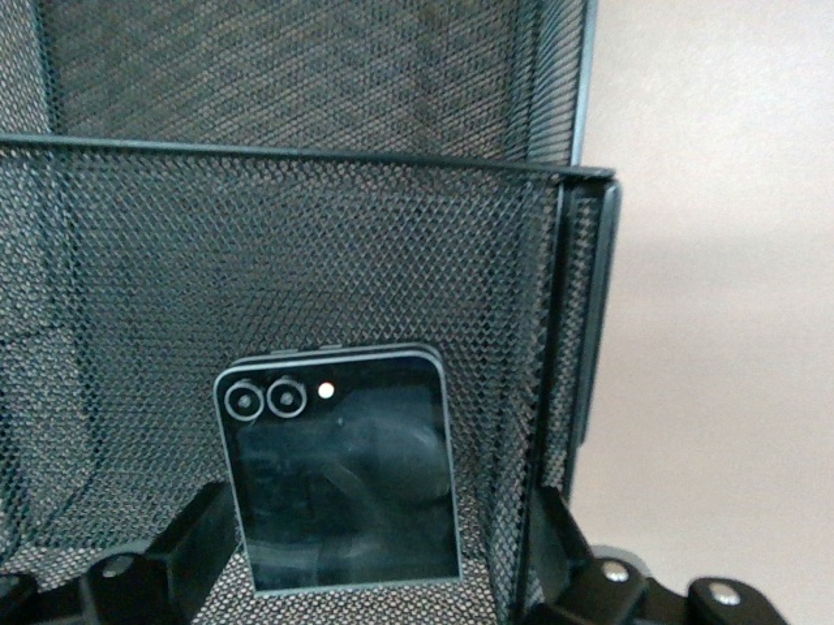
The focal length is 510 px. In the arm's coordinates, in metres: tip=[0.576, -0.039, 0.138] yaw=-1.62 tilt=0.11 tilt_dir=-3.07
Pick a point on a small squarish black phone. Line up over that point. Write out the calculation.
Small squarish black phone: pixel (340, 469)
Going straight down, the gripper lands at: (387, 497)
Error right in the picture ≈ -0.015 m
Error up in the picture ≈ 0.010 m
Picture right, in the arm's axes = (cos(yaw), sin(yaw)) = (cos(-1.62), sin(-1.62)) = (-0.049, -0.999)
Picture up, in the arm's axes = (-sin(yaw), cos(yaw)) = (0.999, -0.049)
Move = error right × picture right + error up × picture up = -0.015 × (-0.049, -0.999) + 0.010 × (0.999, -0.049) = (0.011, 0.014) m
New position = tip + move = (0.576, -0.039) + (0.011, 0.014) = (0.587, -0.025) m
Distance to move = √(0.011² + 0.014²) = 0.018 m
Already lined up (within 0.02 m)? 0.018 < 0.02, so yes
